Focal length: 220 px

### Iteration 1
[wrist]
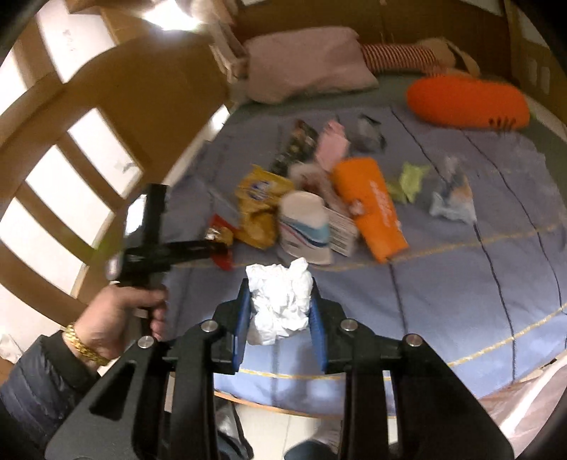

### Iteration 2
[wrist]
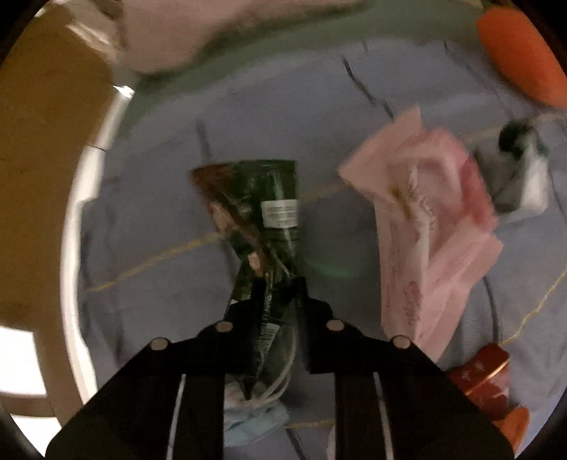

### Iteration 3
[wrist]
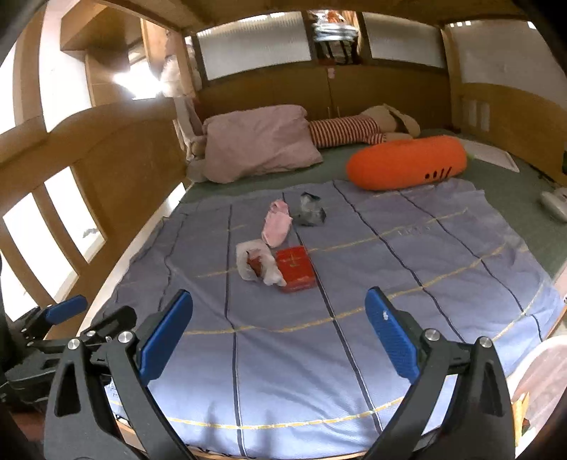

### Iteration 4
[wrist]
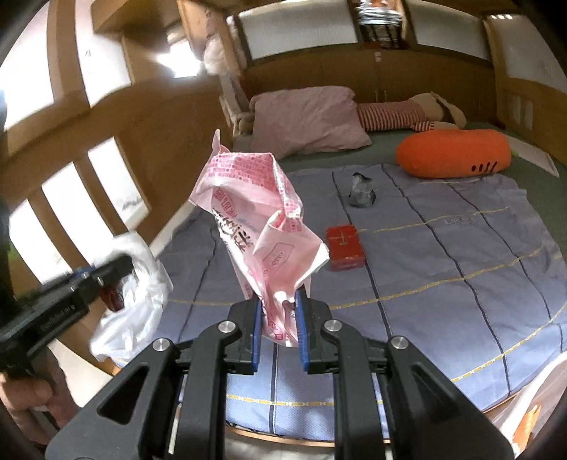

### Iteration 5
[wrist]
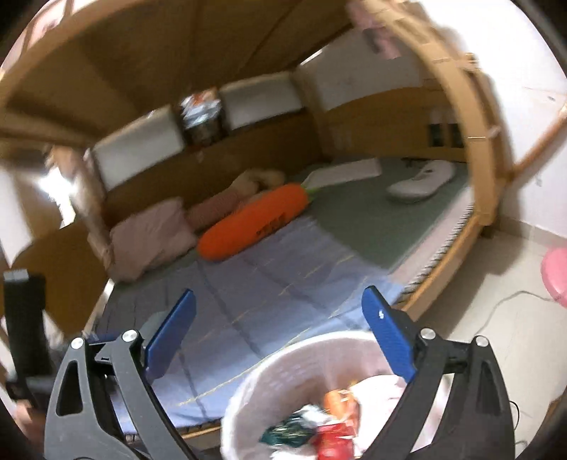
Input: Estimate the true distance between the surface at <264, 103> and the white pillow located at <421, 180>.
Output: 1441 mm
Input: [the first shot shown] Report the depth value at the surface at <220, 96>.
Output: 801 mm
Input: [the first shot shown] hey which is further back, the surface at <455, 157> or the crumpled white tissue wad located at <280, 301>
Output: the surface at <455, 157>
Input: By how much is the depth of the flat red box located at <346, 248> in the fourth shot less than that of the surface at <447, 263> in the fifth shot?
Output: 91 mm
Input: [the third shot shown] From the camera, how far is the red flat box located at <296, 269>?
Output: 375 mm
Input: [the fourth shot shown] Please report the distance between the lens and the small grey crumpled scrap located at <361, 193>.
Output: 451 mm
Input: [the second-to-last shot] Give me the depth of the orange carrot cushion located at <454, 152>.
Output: 426 mm
